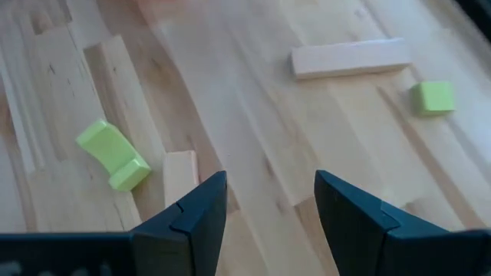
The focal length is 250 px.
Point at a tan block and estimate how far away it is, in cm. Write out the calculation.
Position in the image: (179, 178)
Opposite edges: (164, 179), (198, 177)
Size in pixels = √((198 - 164)² + (179 - 177)²) = 34 px
Real size ≈ 3.2 cm
Distance from the camera = focal length × real size / size in pixels = 250 × 3.2 / 34 = 23.5 cm
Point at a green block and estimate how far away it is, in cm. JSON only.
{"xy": [115, 156], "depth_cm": 23.0}
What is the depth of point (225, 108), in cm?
25.3
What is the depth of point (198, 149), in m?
0.243
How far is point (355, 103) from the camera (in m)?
0.254
